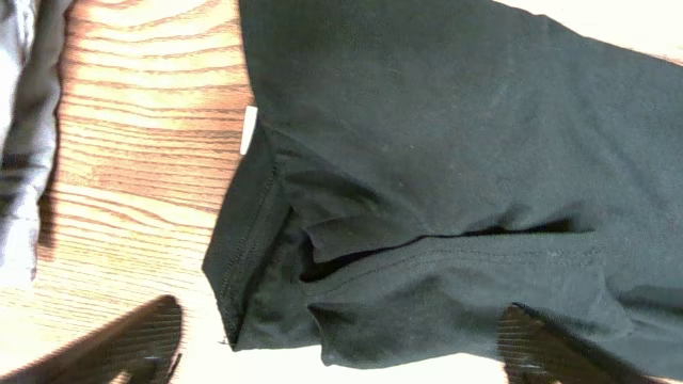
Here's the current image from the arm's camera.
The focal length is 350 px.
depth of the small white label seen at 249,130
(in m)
0.18 m
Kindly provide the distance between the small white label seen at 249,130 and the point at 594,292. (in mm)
222 mm
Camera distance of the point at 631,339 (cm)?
22 cm
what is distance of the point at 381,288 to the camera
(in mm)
201 mm
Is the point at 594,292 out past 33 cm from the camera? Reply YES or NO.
NO
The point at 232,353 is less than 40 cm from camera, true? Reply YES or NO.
YES
